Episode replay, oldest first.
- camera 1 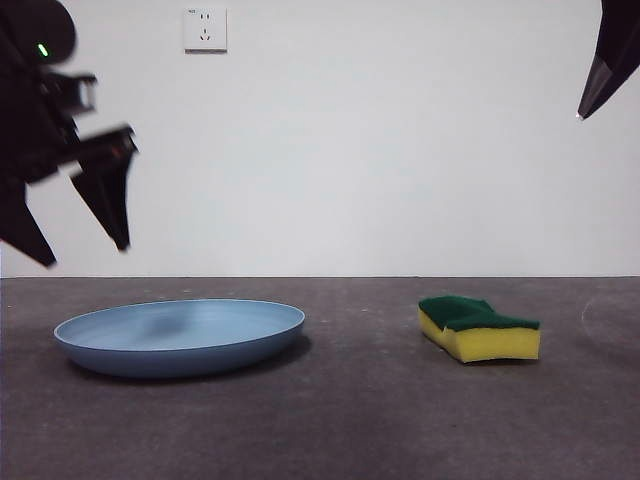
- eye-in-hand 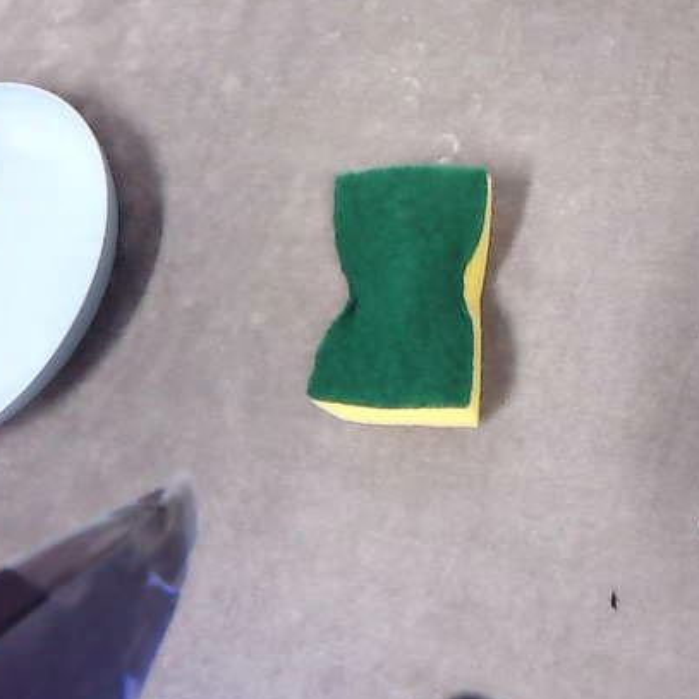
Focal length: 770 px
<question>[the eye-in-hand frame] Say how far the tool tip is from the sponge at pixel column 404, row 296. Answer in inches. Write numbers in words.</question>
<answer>Seven inches.</answer>
